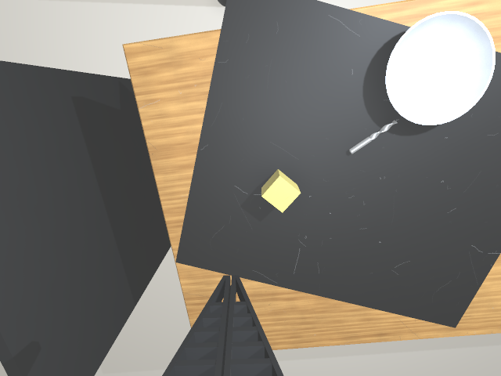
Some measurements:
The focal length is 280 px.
Operator: Depth to the bowl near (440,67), please. Give it in millimeters. Reply in plain English.
Robot: 357 mm, roughly.
Operator: Should the TCP slide left or right to align with the bowl? Reply in plain English.
Robot: Right, no doubt.
Operator: lateral/vertical alignment correction for the drill bit
Give it in millimeters. Reply in plain English.
Robot: Go 178 mm right and 31 mm up.
Operator: Could you estimate how far the block is from the fingertips of the gripper? Give it in millimeters. Reply in plain English.
Robot: The fingertips are 239 mm from the block.
